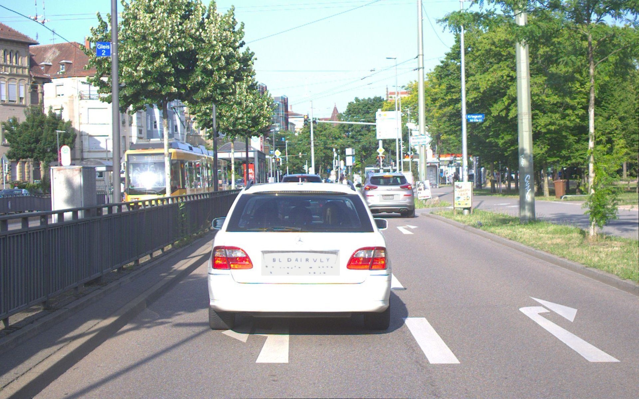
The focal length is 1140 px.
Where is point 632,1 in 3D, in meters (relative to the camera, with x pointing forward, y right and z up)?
(21.09, 5.82, 3.56)

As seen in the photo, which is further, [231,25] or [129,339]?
[231,25]

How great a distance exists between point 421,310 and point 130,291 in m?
3.57

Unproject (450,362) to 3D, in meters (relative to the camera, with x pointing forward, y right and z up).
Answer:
(9.73, 1.13, -1.42)

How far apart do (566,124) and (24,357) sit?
157 feet

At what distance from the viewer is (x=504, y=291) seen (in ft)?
49.6

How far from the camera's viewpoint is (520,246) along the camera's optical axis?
77.5 feet

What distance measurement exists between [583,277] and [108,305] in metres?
7.73

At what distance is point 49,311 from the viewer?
11.1 metres

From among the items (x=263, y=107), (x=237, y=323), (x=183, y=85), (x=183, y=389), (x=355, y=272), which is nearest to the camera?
(x=183, y=389)

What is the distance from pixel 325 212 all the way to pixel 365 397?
7.86 feet

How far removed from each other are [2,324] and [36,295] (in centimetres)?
117

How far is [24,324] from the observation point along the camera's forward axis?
10.3m

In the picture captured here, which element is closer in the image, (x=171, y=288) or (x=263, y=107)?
(x=171, y=288)

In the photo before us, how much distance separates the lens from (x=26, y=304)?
10.2 m

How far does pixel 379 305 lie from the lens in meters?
10.0

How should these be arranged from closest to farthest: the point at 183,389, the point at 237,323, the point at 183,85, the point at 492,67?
the point at 183,389, the point at 237,323, the point at 183,85, the point at 492,67

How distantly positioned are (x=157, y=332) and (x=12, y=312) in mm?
2009

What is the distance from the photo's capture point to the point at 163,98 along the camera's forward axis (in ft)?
81.0

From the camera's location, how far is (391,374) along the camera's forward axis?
355 inches

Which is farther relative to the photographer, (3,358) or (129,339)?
(129,339)

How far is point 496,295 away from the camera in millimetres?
14649

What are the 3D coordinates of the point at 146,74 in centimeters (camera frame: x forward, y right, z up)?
(2399, -360, 253)
